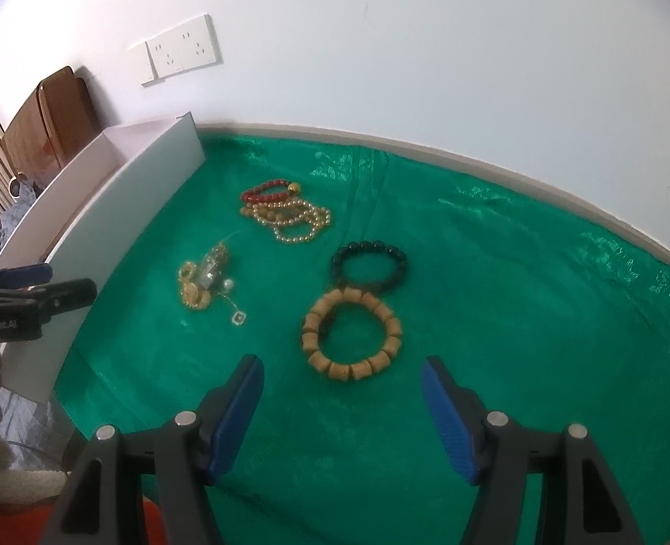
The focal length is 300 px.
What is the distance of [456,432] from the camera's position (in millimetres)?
73

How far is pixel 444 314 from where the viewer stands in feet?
0.883

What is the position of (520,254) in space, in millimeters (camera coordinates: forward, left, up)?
(300, -219, 23)

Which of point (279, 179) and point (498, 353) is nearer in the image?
point (498, 353)

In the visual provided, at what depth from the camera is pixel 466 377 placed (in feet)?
0.758

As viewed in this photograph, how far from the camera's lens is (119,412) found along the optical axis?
0.738 feet

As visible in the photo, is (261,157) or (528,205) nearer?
(528,205)

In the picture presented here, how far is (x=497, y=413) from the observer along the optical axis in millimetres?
70

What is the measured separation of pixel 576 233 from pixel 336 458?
1.262ft

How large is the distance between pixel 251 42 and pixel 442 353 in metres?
0.457

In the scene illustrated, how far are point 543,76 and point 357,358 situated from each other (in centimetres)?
36.5

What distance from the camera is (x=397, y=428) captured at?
0.214 meters

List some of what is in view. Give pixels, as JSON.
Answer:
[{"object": "black bead bracelet", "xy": [369, 268]}, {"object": "wooden bead bracelet", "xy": [351, 332]}]

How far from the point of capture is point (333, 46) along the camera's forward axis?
0.952 feet

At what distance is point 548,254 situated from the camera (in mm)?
297

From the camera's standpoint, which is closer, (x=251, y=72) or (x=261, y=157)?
(x=251, y=72)

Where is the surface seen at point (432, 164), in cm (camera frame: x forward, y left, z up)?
(35.3, -12.7, 14.2)

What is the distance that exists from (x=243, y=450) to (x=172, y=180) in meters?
0.401
